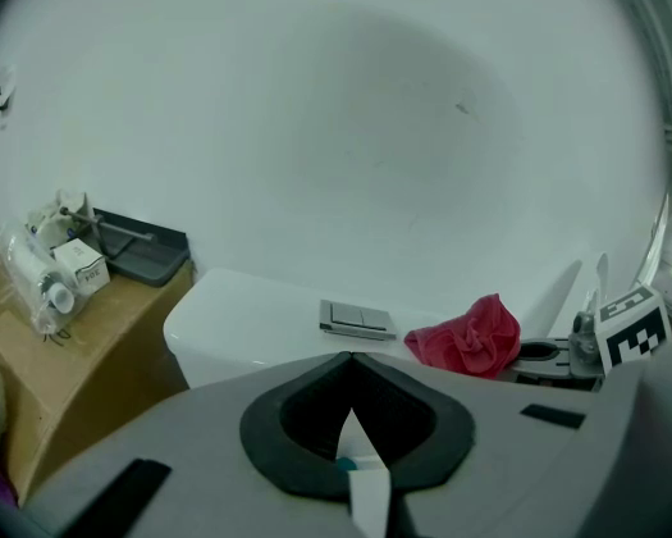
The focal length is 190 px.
Q1. what depth is pixel (199, 361) at
A rough figure will do.
A1. 152 mm

Q2. Can you measure the tank located at (260, 322) to pixel (353, 317)? A rough figure will do.
A2. 97 mm

Q3. The tank located at (260, 322) — depth? A rough figure will do.
A3. 183 mm

Q4. please estimate depth for pixel (407, 238)
A rough figure will do.
A4. 328 mm

Q5. I'd like the distance from the camera to pixel (223, 194). A rough figure will do.
A5. 280 mm

Q6. State how much farther from the camera pixel (343, 337) is than pixel (211, 359). A rough figure will do.
A6. 44 mm

Q7. What's the z-distance of pixel (297, 163) from the camera? A rough figure will do.
A7. 265 mm

Q8. How far does pixel (353, 317) lie from the point of view of this shot? A rough figure will do.
A8. 208 mm

